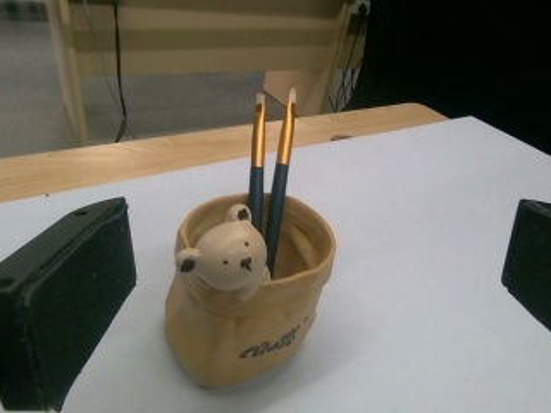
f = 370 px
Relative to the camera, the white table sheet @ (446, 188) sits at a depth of 40.1 cm.
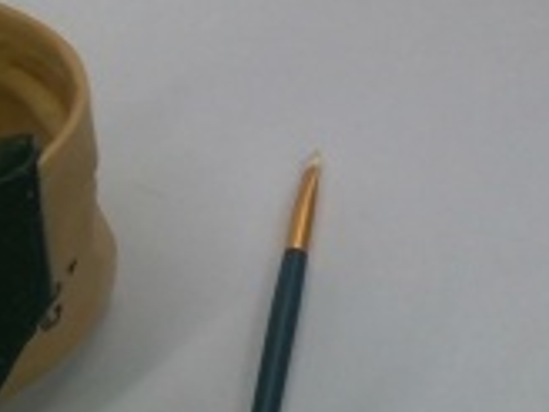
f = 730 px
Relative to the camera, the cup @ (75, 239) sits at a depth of 16.9 cm.
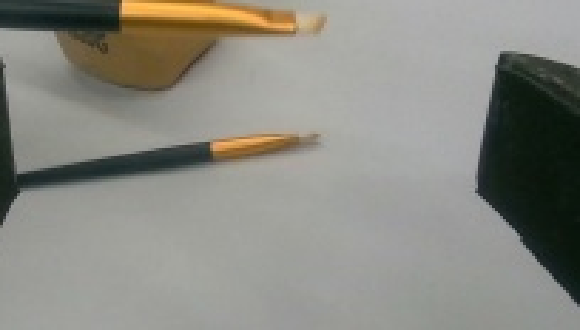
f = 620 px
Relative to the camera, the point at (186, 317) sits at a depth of 20.3 cm.
